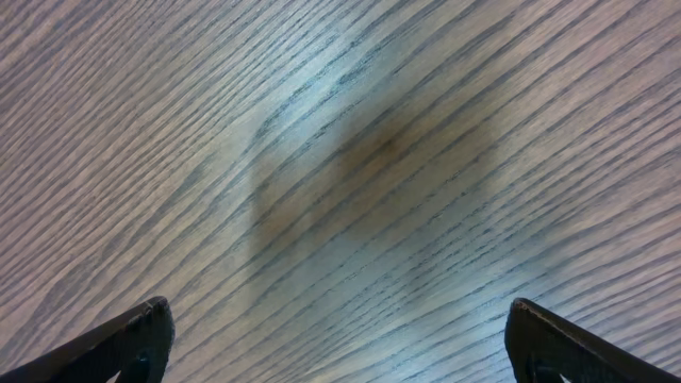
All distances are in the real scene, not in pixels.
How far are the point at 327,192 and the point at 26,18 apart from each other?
160 mm

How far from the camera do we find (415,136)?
151 millimetres

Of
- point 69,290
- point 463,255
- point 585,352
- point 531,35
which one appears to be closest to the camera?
point 585,352

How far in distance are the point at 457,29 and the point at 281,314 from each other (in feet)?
0.511

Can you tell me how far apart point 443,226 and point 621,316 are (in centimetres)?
9.4

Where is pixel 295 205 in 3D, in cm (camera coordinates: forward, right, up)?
(16.4, -2.0, -0.7)

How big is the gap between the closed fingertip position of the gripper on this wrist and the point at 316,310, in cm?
8.5

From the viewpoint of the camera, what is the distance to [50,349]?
0.200 meters

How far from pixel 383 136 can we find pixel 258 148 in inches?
2.27

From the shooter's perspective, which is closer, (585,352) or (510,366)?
(585,352)

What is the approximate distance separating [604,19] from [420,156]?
8.7cm

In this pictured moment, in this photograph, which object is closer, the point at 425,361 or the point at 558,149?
the point at 558,149

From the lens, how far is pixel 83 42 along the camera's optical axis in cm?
15.7

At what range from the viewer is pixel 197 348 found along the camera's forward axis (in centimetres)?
18.8

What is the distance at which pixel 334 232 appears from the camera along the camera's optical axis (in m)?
0.165

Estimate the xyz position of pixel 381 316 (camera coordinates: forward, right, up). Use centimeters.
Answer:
(17.2, 2.2, -6.3)

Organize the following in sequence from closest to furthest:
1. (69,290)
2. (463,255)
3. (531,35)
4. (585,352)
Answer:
(585,352)
(531,35)
(463,255)
(69,290)

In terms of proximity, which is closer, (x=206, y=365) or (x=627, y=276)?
(x=627, y=276)

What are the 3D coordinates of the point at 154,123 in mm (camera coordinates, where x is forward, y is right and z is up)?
(162, -86, 31)

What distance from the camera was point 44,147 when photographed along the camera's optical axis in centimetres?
17.1

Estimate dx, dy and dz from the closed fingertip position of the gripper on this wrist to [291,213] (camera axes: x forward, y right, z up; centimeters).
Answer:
(7.0, -2.2, 2.4)

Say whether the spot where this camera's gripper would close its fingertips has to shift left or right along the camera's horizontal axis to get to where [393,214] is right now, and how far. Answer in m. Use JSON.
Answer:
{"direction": "right", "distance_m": 0.026}

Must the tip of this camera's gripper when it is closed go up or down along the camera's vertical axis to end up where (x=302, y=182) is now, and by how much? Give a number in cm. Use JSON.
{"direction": "up", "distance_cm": 3.8}

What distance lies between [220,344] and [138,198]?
8.8cm

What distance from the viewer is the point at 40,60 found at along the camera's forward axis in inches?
6.36

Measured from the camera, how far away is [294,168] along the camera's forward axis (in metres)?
0.160

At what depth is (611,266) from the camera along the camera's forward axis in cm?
15.5
